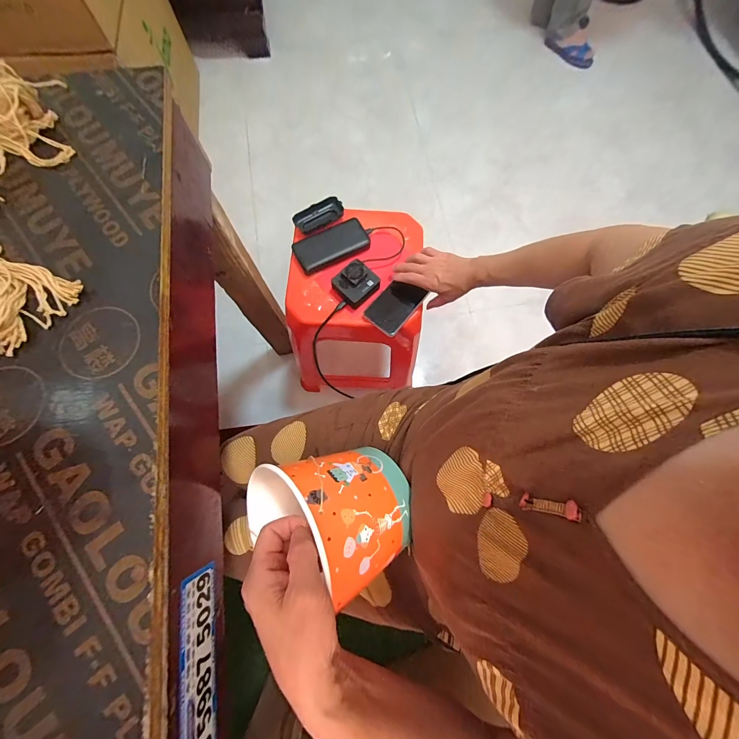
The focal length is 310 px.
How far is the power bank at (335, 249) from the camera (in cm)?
66.0
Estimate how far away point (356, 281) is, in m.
0.614
